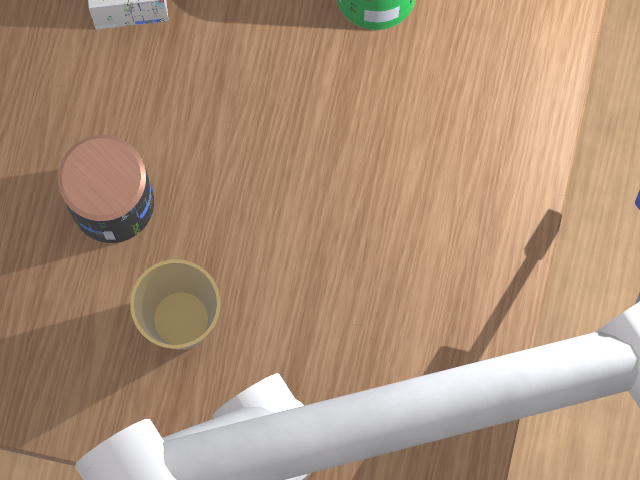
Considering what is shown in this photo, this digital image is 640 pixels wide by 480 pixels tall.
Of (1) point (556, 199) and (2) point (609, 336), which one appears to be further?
(1) point (556, 199)

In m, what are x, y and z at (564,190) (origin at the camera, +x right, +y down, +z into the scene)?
(0.216, -0.044, 2.084)

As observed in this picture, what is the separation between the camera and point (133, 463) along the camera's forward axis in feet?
5.549

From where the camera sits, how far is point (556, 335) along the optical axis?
2755mm

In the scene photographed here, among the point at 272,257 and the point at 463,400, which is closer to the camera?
the point at 463,400

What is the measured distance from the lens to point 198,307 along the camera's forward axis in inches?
81.10

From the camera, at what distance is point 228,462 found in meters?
1.710

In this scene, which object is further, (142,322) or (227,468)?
(142,322)

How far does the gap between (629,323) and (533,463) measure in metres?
0.966

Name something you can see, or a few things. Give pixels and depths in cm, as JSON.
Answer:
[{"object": "can", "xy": [106, 188], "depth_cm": 197.1}]

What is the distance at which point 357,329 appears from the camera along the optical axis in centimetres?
206.1

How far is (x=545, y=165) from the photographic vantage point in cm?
208.8

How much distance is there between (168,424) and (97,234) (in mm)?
176

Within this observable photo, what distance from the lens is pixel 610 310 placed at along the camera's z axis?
276.0 centimetres

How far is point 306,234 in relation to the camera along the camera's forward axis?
207.6 centimetres

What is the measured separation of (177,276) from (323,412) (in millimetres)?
323

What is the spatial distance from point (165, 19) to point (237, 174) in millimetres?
154

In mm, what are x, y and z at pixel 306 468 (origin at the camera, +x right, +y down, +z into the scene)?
(-10, 168, 1732)
